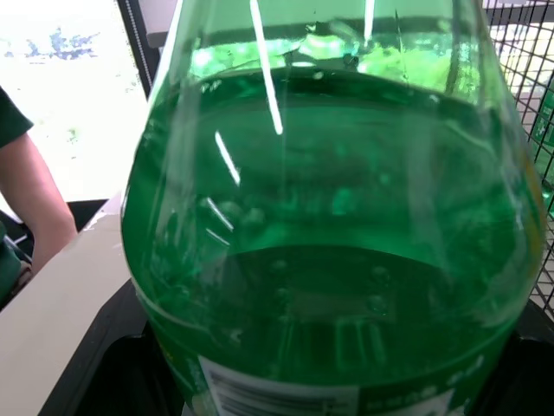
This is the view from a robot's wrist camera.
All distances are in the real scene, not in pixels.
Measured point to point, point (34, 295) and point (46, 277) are two centimetres apart.
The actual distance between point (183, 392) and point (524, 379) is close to six centimetres.
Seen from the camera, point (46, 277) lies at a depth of thirty centimetres.
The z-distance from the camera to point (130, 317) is six centimetres.
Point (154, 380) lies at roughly six centimetres from the camera.
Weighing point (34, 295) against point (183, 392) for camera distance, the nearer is point (183, 392).
